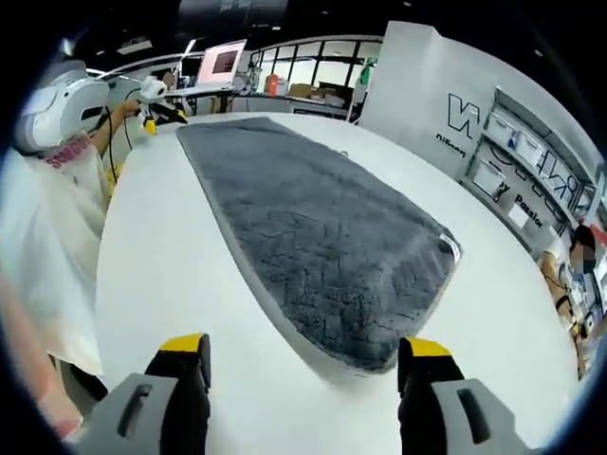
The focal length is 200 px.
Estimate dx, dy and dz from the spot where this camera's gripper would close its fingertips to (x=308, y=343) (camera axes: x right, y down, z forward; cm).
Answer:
(-0.9, 1.6, 0.2)

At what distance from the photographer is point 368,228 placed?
9.20 inches

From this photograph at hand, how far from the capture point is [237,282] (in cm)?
15.5

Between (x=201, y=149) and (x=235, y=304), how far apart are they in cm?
34.9

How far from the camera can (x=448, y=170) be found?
1.777 m

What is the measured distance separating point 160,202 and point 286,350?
232 mm

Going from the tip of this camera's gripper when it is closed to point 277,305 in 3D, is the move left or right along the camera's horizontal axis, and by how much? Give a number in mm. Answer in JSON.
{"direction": "left", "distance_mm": 32}

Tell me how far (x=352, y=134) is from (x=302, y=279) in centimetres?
82.2

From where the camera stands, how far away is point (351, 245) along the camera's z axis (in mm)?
204

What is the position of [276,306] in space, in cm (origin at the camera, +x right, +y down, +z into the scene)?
(-2.1, 4.8, 14.5)

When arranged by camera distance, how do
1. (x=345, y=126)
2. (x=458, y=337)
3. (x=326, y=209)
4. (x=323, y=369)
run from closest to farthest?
1. (x=323, y=369)
2. (x=458, y=337)
3. (x=326, y=209)
4. (x=345, y=126)

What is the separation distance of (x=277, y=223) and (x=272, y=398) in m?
0.163

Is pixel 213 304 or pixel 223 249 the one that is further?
pixel 223 249

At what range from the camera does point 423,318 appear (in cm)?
15.7

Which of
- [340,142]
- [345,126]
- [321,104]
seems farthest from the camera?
[321,104]

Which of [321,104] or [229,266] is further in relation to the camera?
[321,104]

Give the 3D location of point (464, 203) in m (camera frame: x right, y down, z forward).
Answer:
(0.527, -0.134, 0.496)

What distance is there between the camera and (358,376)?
116mm

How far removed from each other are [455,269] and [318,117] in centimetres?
111.6

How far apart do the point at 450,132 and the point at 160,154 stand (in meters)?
2.638

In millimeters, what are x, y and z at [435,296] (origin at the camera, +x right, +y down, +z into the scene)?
(144, 58, 180)

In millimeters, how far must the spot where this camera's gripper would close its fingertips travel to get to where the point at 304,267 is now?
57

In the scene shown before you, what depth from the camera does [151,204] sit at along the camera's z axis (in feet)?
0.658

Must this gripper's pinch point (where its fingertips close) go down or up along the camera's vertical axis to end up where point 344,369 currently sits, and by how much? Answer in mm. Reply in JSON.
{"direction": "down", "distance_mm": 33}

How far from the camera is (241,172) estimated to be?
0.912ft

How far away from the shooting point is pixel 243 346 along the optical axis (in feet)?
0.389

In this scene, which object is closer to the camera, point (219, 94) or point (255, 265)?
point (255, 265)
